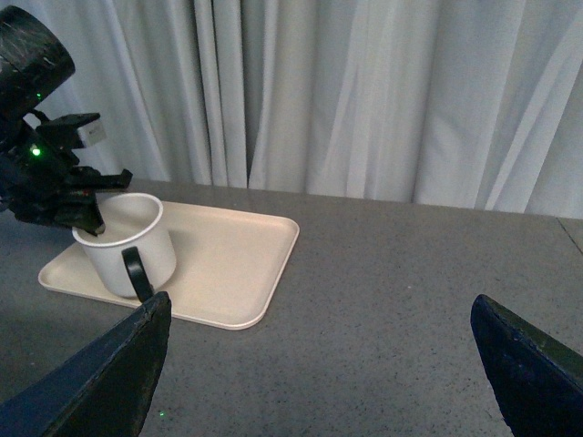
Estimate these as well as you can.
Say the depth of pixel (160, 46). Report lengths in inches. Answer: about 23.2 inches
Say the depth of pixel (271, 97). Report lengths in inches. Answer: about 22.6 inches
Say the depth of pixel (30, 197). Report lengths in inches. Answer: about 13.6 inches
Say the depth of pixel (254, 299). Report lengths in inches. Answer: about 17.3 inches
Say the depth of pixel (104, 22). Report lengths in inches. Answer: about 22.5 inches
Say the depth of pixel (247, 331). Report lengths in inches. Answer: about 15.6 inches
